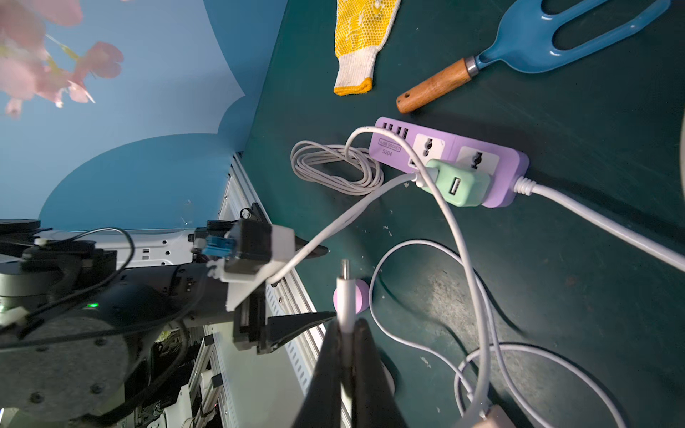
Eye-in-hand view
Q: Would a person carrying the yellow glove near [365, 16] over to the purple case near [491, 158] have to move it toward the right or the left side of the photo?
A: Right
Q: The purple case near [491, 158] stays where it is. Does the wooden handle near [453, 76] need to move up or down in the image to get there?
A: Down
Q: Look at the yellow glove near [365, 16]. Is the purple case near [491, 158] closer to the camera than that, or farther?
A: Closer
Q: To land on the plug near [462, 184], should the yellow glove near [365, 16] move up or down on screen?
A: Down
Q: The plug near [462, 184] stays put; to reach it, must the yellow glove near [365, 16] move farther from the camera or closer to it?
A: Closer
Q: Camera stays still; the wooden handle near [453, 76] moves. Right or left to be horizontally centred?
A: Left
